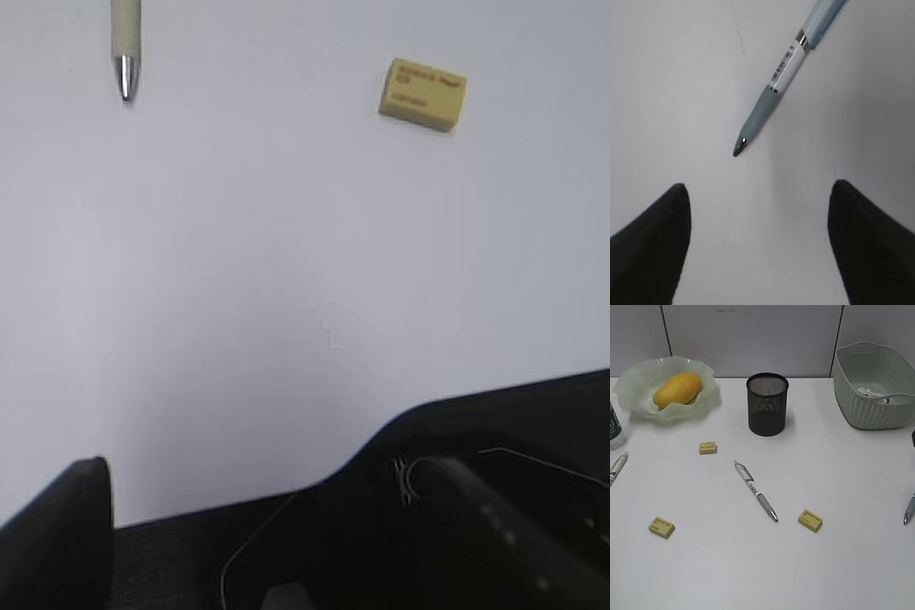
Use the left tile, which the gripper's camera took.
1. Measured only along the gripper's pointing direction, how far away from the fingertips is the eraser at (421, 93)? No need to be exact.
211 millimeters.
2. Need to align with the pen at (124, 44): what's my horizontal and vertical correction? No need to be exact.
54 millimeters to the left, 73 millimeters up.
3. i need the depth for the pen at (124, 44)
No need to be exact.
290 millimeters.
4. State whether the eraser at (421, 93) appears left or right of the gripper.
Right.
